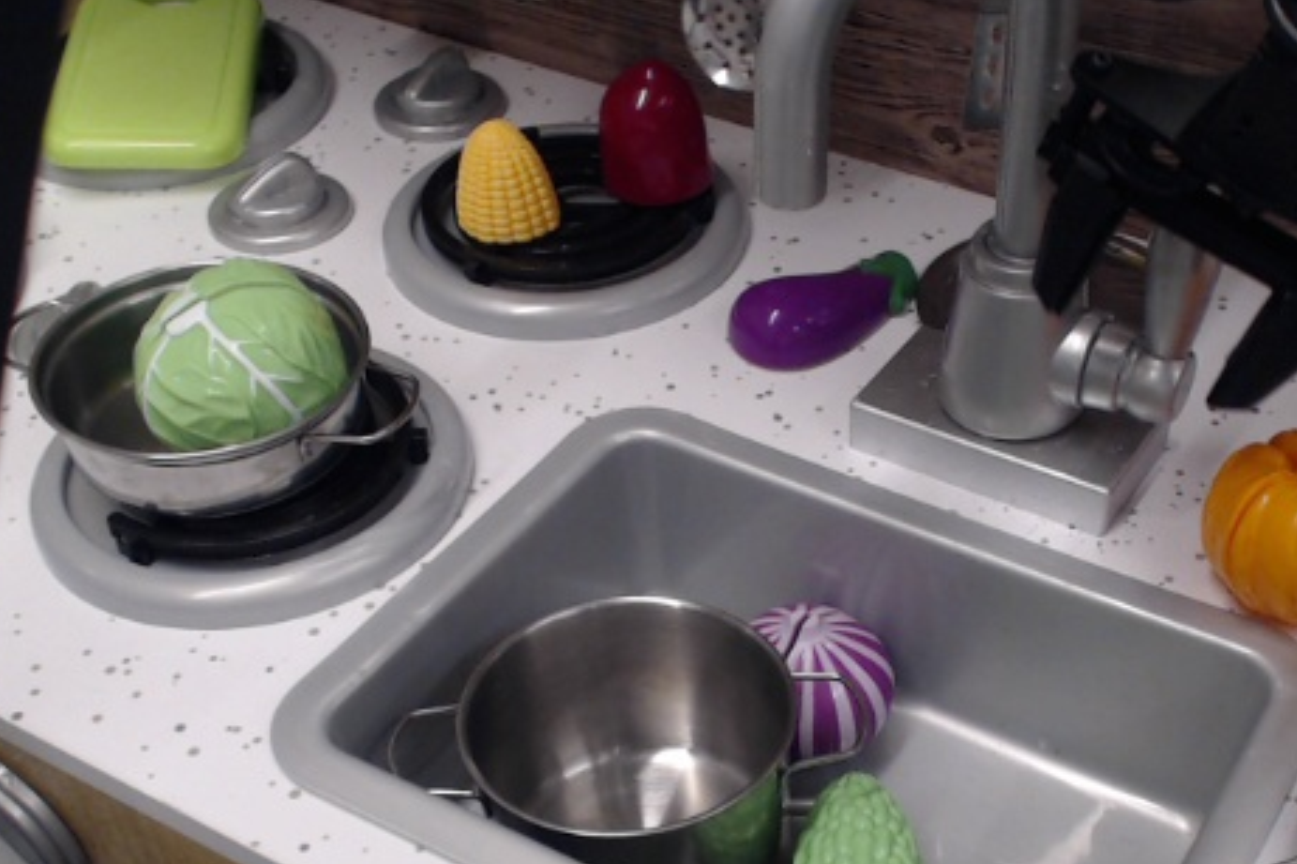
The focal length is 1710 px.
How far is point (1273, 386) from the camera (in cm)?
45.2
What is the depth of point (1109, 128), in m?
0.424
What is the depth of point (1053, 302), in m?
0.463
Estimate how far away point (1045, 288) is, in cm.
46.0
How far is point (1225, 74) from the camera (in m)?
0.428
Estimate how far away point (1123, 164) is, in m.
0.430
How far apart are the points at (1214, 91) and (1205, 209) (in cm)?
2.8
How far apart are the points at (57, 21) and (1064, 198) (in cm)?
33.3
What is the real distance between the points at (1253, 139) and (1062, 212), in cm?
5.4
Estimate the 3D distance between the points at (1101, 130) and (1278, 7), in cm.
6.1
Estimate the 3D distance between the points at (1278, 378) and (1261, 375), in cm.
0.4
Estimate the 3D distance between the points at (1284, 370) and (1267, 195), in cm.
5.2
